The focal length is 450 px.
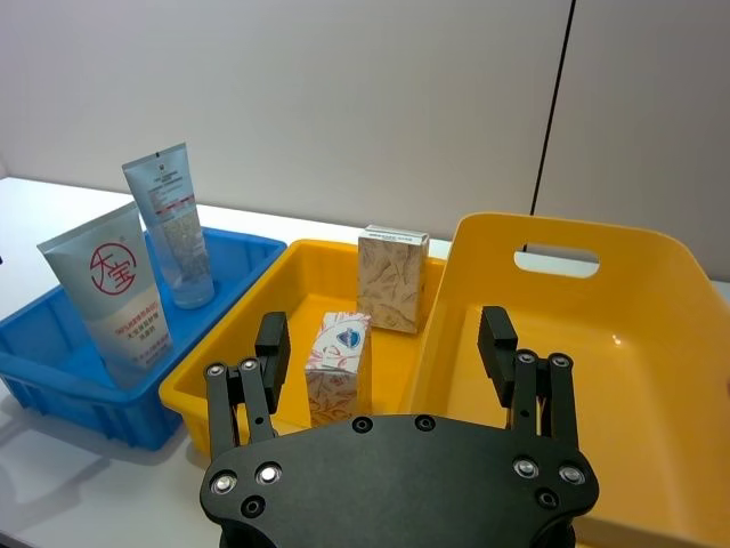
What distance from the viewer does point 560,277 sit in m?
0.389

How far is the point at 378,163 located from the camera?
1.751 feet

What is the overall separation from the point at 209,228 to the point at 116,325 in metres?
0.187

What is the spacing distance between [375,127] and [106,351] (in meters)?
0.353

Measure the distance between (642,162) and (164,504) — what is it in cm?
50.1

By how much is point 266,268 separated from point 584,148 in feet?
1.098

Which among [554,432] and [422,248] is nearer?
[554,432]

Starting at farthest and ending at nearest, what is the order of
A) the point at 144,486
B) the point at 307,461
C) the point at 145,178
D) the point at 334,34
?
the point at 334,34, the point at 145,178, the point at 144,486, the point at 307,461

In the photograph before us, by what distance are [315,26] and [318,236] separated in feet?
0.779

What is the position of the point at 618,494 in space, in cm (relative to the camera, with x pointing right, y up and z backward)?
(15.9, -14.0, -28.0)

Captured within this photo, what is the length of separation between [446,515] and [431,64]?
44.6cm

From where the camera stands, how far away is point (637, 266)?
0.360 meters

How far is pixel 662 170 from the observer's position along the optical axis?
43.4cm

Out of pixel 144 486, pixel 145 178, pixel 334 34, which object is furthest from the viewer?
pixel 334 34

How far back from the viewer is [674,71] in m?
0.391

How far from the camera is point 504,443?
11.5 centimetres

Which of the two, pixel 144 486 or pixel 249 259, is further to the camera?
pixel 249 259

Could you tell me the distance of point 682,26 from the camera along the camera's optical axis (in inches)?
14.69

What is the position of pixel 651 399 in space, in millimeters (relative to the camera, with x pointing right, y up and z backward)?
(213, -94, -332)

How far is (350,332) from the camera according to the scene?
0.284 meters

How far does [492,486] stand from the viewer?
0.104 m

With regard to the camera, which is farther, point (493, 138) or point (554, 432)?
point (493, 138)

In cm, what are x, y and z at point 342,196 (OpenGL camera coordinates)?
(-3.1, 9.8, -57.6)
